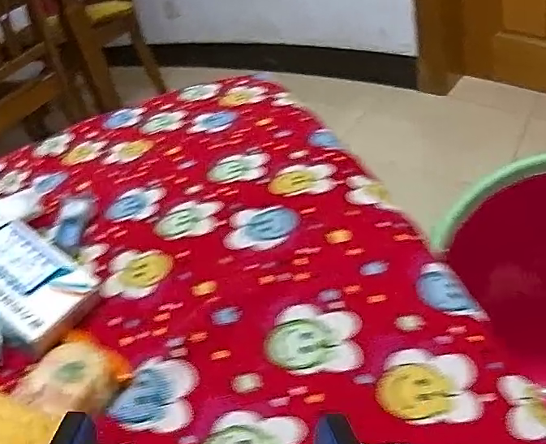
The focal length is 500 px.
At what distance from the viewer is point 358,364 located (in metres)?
0.197

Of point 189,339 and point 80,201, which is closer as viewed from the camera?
point 189,339

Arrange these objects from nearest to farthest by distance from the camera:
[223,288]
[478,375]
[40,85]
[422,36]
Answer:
[478,375] < [223,288] < [40,85] < [422,36]

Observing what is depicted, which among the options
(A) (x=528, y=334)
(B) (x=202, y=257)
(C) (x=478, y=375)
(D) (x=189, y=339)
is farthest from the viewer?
(A) (x=528, y=334)

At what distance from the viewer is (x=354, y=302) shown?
0.731ft

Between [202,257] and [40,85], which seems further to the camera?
[40,85]

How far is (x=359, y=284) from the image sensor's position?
0.754 feet

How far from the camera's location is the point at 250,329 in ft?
0.721

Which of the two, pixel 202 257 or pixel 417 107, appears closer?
pixel 202 257

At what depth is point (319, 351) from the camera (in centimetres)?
20.6

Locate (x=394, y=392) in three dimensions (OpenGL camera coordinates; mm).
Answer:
(49, -65, -184)

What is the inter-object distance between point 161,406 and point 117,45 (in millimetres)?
2480

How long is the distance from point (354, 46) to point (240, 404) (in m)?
1.735

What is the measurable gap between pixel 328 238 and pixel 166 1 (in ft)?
6.982

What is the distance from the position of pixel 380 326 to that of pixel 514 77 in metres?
1.713

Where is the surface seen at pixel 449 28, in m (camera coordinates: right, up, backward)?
(0.619, 0.680, -1.575)

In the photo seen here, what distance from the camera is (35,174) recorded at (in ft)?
1.306

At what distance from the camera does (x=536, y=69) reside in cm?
153.0

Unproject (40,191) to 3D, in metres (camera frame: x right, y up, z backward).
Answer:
(-0.185, 0.029, -0.372)

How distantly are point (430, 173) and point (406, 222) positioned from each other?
3.599ft

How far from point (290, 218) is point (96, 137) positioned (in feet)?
0.794

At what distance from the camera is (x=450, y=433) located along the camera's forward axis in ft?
0.539

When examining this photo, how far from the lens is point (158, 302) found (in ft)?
0.802
